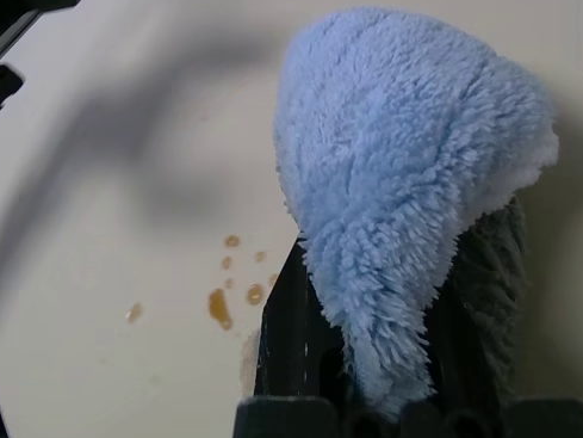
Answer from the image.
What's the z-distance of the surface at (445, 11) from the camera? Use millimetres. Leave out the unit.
166
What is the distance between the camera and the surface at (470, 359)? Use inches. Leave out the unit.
2.9
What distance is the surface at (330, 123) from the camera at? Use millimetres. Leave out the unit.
85
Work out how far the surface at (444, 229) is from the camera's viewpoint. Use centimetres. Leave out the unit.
7.5
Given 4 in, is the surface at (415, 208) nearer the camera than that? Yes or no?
Yes.
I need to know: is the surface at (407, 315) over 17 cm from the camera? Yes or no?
No.
